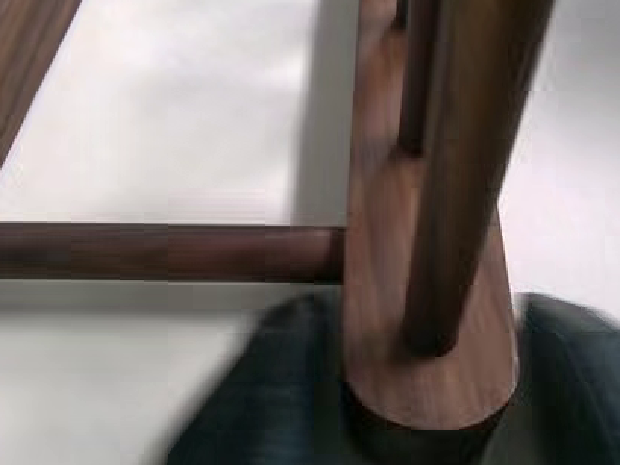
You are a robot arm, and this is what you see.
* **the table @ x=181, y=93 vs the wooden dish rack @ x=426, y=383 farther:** table
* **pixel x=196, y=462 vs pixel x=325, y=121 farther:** pixel x=325, y=121
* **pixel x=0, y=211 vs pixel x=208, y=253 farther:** pixel x=0, y=211
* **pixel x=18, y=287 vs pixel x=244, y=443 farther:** pixel x=18, y=287
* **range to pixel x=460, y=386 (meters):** 0.08
